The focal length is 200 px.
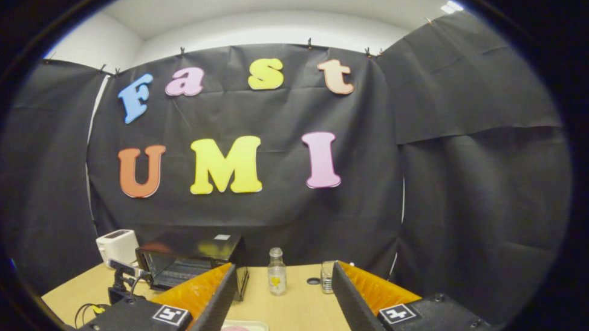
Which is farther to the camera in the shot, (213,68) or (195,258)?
(213,68)

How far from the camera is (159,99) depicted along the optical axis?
0.84m

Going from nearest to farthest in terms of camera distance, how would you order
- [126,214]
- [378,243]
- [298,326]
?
[298,326]
[126,214]
[378,243]

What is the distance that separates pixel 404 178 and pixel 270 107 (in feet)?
2.69

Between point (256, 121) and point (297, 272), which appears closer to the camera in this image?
point (297, 272)

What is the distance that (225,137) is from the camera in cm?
89.2

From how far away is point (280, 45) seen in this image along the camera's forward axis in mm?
1023

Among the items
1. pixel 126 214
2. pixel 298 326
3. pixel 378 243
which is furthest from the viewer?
pixel 378 243

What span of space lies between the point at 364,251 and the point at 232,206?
0.74 meters

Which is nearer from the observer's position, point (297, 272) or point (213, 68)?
point (297, 272)

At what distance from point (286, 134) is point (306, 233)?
0.55 metres

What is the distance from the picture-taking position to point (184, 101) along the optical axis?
0.88 metres

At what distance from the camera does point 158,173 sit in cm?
79.8

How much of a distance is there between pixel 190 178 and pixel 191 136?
9.49 inches

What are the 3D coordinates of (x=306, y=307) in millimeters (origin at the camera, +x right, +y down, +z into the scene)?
(47, 491, 446)

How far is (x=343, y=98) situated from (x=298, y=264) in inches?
40.50

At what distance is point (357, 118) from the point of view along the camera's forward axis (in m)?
0.97

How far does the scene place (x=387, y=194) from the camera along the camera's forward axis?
94.6 centimetres

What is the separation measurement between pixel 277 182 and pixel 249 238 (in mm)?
339

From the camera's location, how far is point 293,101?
37.88 inches

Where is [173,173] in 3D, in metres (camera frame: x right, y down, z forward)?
(-0.587, 0.027, 0.818)

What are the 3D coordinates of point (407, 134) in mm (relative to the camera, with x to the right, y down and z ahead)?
(601, -203, 896)

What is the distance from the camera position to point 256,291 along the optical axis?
21.16 inches
